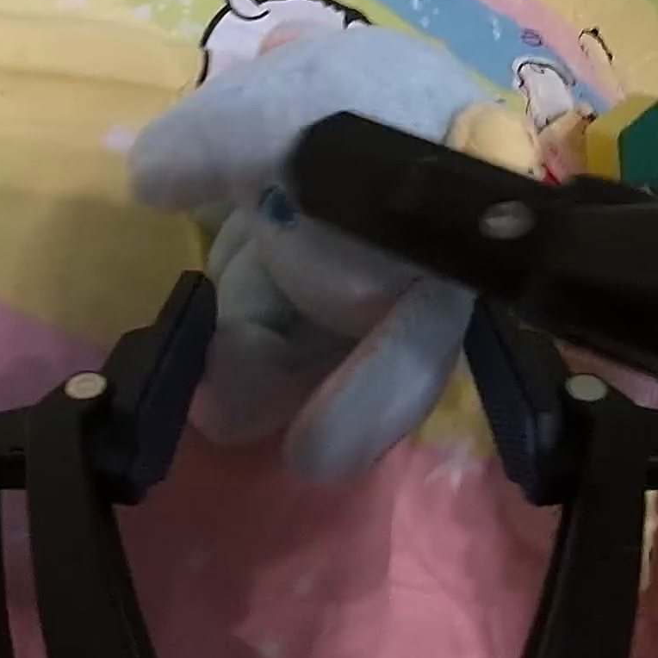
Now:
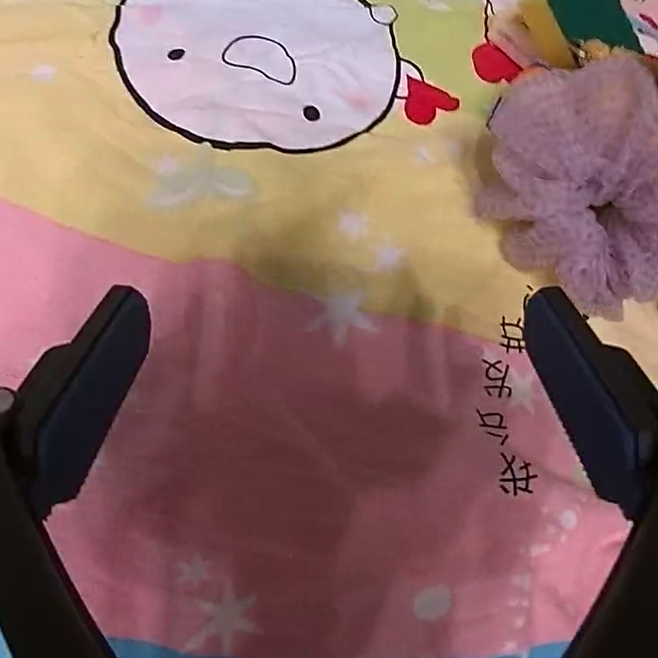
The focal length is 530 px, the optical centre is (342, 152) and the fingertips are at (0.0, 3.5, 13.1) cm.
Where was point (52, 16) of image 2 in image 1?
[125, 48]
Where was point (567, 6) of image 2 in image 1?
[631, 148]
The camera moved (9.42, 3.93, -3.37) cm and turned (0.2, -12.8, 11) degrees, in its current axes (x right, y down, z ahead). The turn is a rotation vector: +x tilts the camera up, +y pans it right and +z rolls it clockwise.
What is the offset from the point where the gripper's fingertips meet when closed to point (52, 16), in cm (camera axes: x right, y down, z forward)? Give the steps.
Match in image 1: (125, 48)
Lens distortion: too large to triangulate
Depth by eye ≈ 21.5 cm
Right of the camera ≈ -13.6 cm
Down from the camera ≈ -6.3 cm
Offset = (right, down, depth) - fingertips = (-13.6, -6.3, 21.5) - (0.0, 3.5, 13.1) = (-13.6, -9.8, 8.4) cm
If I closed now, would that point be between the fingertips? no
